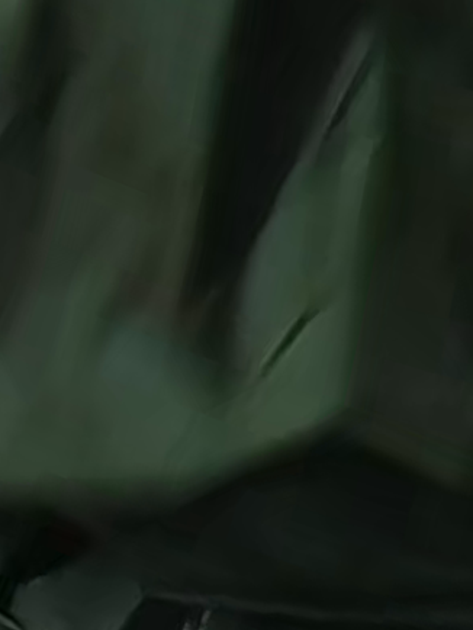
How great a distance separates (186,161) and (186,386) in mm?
80

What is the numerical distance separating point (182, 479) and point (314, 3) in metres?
0.165

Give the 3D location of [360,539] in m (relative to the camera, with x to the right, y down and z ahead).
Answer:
(0.060, 0.107, 0.509)

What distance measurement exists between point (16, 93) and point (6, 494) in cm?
15.1

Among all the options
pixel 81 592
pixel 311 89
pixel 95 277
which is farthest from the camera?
pixel 81 592

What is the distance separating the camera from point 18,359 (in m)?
0.412

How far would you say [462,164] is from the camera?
34.4 cm

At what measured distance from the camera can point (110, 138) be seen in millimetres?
385

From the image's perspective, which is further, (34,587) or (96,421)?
(34,587)

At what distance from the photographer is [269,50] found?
0.354 metres

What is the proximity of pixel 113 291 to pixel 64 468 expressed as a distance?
67 mm

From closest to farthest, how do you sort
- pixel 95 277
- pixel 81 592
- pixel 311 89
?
pixel 311 89 → pixel 95 277 → pixel 81 592

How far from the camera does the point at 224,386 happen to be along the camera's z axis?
35.7cm

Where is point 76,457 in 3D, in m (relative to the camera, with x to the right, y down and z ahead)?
(-0.058, 0.051, 0.384)

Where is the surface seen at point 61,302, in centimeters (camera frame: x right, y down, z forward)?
(-6.7, -0.5, 40.5)

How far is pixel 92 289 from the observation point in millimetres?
399

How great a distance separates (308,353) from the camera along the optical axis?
0.343 meters

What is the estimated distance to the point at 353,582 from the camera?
1.649 feet

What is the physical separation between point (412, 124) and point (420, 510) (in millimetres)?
237

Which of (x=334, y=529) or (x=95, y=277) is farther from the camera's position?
(x=334, y=529)

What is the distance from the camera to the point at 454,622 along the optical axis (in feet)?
1.603

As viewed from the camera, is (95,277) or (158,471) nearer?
(158,471)

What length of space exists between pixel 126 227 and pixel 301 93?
83 millimetres
